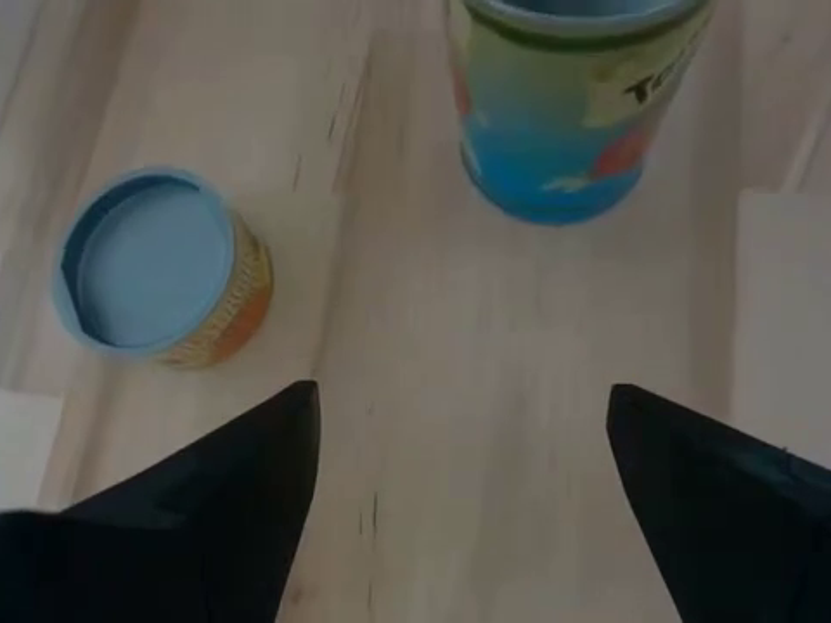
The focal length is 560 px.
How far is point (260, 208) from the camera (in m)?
0.22
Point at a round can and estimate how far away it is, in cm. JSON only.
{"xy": [161, 282], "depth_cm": 18.3}
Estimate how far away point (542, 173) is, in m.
0.16
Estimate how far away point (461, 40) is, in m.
0.13
